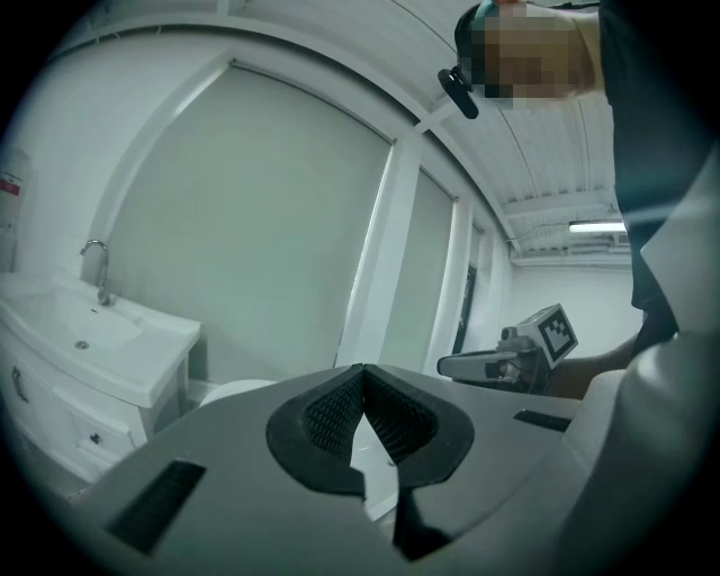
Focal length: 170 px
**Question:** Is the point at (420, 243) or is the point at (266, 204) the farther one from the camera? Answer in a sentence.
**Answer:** Ranking the point at (420, 243) and the point at (266, 204) by depth, the farther comes out as the point at (420, 243).

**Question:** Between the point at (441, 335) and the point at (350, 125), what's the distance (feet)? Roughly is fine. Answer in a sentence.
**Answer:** Between the point at (441, 335) and the point at (350, 125), the distance is 7 ft.

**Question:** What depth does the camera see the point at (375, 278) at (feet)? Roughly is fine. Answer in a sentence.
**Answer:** Along the camera's viewing axis, the point at (375, 278) is 4 ft out.

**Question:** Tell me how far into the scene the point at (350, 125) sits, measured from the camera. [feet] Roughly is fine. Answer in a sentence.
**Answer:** Looking through the camera, the point at (350, 125) is about 4 ft away.

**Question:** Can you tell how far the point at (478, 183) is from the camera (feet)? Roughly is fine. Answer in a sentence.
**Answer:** The camera's distance to the point at (478, 183) comes out to 5 ft.

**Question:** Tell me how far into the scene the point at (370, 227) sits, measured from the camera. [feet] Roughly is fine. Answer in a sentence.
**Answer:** The depth of the point at (370, 227) is 4 ft.

